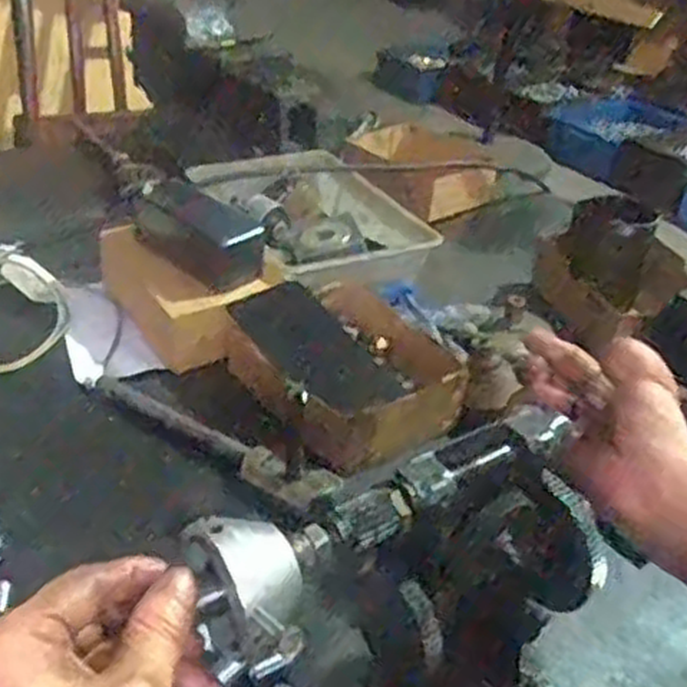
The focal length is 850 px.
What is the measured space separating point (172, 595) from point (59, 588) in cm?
4.0

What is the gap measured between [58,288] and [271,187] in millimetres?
254

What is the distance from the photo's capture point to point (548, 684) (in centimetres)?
50.2

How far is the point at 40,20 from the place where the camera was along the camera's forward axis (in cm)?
196.6

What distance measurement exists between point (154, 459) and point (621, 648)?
340 millimetres

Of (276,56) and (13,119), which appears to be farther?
(13,119)

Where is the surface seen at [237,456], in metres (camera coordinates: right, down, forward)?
(-0.077, 0.081, 0.618)

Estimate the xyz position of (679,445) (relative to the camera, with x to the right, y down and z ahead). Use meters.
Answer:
(0.178, 0.054, 0.473)

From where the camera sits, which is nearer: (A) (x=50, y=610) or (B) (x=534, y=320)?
(A) (x=50, y=610)

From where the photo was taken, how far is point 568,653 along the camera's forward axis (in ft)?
1.717

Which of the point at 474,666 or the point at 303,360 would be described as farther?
the point at 303,360

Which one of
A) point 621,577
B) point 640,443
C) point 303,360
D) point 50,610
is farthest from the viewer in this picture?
point 303,360

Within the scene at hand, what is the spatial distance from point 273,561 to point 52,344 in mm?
477

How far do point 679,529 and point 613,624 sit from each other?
0.373ft

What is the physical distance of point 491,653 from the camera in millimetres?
501

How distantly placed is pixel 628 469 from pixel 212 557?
0.828 ft

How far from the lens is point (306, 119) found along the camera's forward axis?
106.8cm

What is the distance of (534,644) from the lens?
0.519 meters

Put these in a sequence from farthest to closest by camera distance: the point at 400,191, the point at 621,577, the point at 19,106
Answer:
1. the point at 19,106
2. the point at 400,191
3. the point at 621,577

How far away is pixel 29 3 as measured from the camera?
6.357 feet

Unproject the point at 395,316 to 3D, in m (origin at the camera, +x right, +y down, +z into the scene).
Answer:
(0.044, -0.024, 0.739)

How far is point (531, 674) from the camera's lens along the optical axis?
1.647 ft

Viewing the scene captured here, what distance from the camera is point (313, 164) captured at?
0.939 meters
